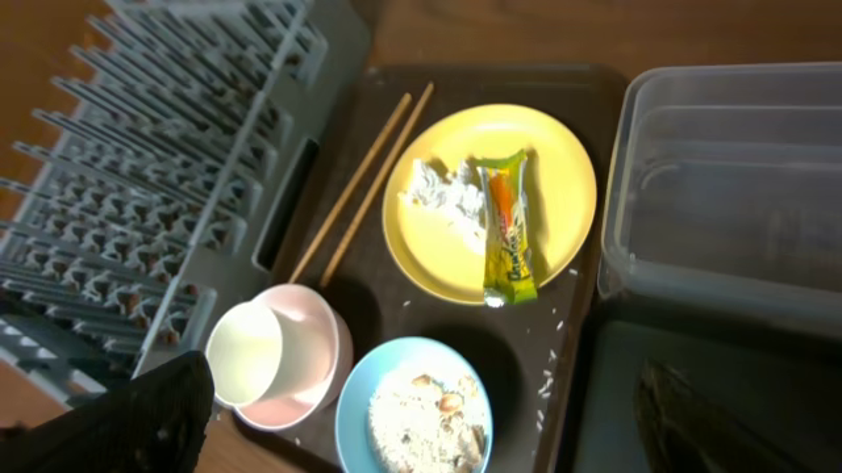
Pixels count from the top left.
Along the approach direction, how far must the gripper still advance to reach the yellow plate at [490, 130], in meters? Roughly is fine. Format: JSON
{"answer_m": 0.33}
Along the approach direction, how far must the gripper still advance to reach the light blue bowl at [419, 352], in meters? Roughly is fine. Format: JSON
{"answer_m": 0.20}
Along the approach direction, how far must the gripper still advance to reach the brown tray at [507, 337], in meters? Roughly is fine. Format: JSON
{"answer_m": 0.20}
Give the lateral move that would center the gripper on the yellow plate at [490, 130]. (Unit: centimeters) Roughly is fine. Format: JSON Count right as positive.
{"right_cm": 7}
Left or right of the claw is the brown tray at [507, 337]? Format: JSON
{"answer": "right"}
